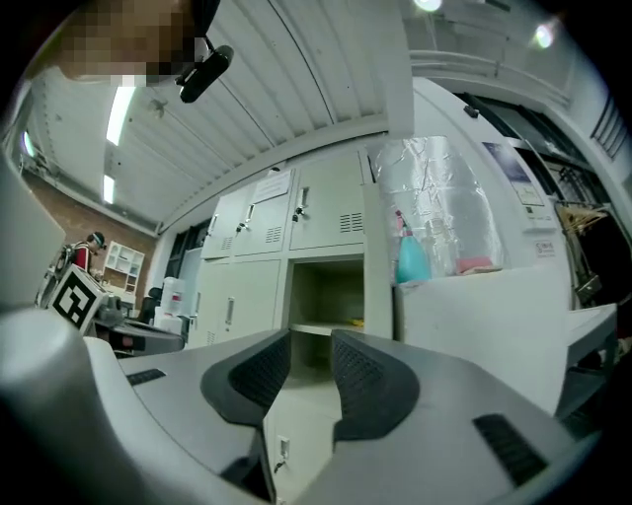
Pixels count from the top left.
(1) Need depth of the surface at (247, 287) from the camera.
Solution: About 0.53m.
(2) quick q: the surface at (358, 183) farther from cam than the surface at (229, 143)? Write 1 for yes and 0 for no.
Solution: 0
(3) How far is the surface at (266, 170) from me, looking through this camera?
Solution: About 1.67m.
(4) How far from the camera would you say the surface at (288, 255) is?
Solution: About 0.50m.
